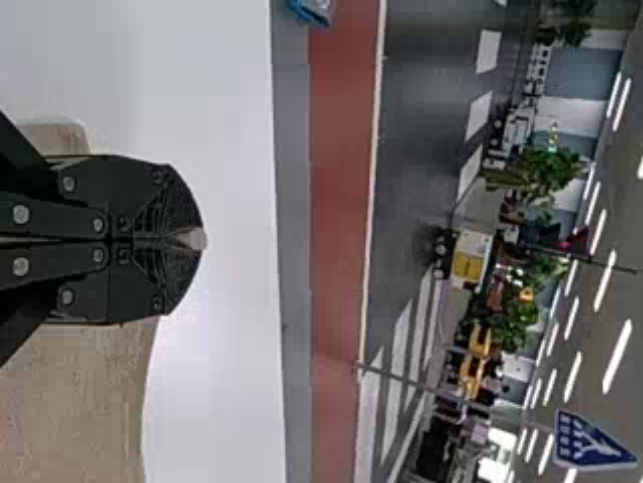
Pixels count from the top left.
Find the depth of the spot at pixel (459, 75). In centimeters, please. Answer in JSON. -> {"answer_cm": 496.3}
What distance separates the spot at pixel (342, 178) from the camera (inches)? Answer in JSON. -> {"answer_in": 103.5}
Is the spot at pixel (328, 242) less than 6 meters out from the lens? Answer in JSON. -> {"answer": true}
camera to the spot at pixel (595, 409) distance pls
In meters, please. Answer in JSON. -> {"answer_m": 6.719}
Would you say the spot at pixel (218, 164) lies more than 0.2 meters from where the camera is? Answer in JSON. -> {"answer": true}
